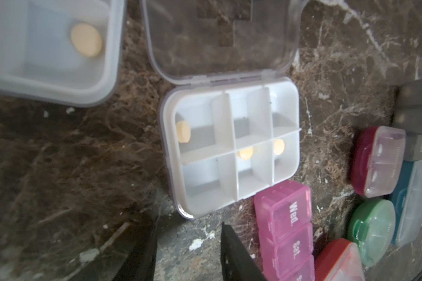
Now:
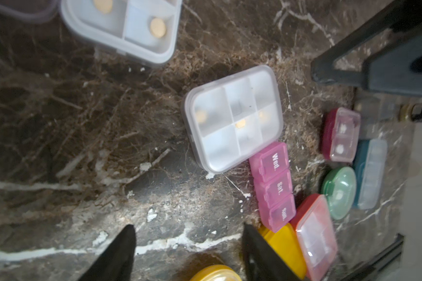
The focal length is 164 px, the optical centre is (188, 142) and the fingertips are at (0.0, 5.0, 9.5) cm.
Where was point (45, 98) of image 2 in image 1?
out of view
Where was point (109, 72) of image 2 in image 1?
[6, 124]
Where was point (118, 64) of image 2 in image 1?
[22, 109]
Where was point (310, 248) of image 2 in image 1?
out of view
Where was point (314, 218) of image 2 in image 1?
[343, 276]
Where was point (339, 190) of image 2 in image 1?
[374, 231]
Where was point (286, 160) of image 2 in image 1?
[308, 209]
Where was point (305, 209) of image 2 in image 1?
[330, 264]
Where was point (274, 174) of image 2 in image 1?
[290, 231]
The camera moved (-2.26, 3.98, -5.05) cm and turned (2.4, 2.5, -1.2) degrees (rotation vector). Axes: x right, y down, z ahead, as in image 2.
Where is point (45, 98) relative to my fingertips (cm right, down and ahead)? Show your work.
Same point in image 1: out of view, so can't triangulate
Depth by eye ~ 10.1 cm
Right of the camera ~ -8.8 cm
Down from the camera ~ -2.5 cm
Offset = (right, down, depth) - fingertips = (-8.8, -2.5, 10.1) - (0.0, 5.0, 9.5) = (-8.8, -7.5, 0.6) cm
Is that point where the fingertips would close? no
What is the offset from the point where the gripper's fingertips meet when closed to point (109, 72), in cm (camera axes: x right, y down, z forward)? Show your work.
Same point in image 1: (6, 124)
Lens distortion: small
With the camera's turn undone = (6, 124) rotated by (-2.4, -2.5, 1.2) degrees = (-10, 126)
Disparity in x = -10 - 109 = -119 px
Pixels from centre = -10 - 188 = -198 px
Depth = (focal length * move right - pixels from centre * move ahead) / disparity = (164 * (-2.26) - (-198) * (-5.05)) / (-119) = (-370.64 - 999.9) / (-119) = -1370.54 / (-119) = 11.5 cm
Right of the camera ~ -5.5 cm
Down from the camera ~ -4.6 cm
Offset = (right, down, depth) - fingertips = (-5.5, -4.6, 11.5) - (0.0, 5.0, 9.5) = (-5.5, -9.6, 2.0) cm
Is that point where the fingertips would close? no
